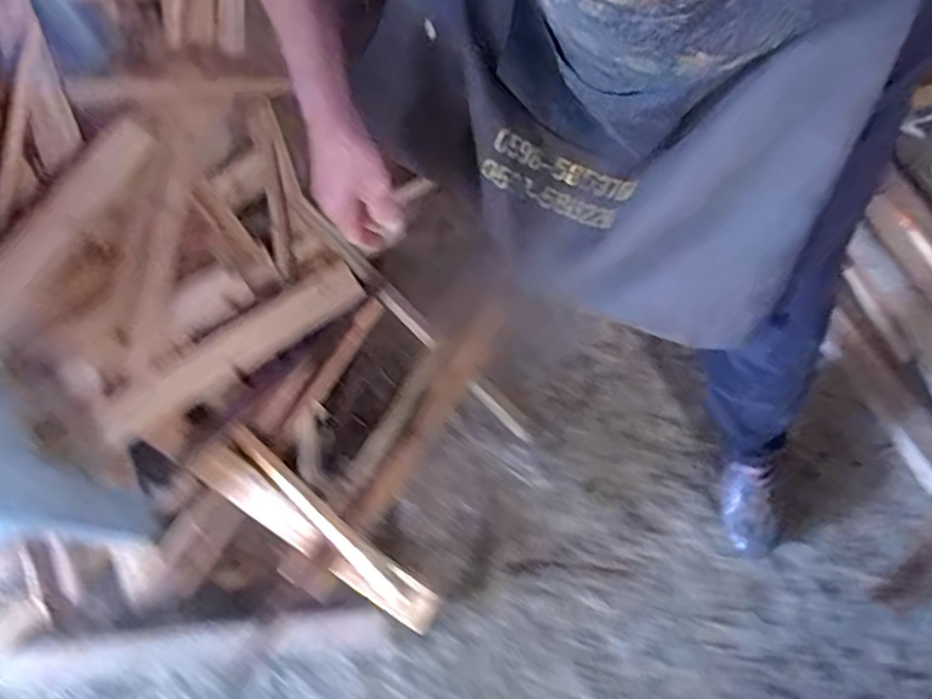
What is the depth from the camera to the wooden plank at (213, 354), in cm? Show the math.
Edges: (100, 430), (354, 277)
Physical size across the line of sight ≈ 39.5 cm
Size in the image = √((354 − 100)² + (430 − 277)²) = 297 px
Focal length ≈ 620 px
Depth = focal length × physical size ÷ size in the image = 620 × 39.5 ÷ 297 = 82.5 cm
